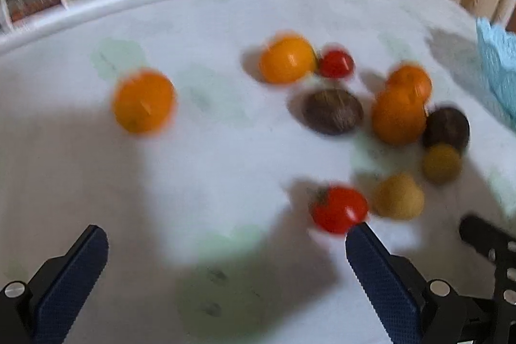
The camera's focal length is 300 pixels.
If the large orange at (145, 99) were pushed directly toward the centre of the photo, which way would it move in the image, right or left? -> right
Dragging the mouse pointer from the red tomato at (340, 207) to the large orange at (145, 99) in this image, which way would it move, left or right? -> left
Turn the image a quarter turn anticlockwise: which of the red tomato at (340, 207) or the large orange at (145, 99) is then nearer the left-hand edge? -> the large orange
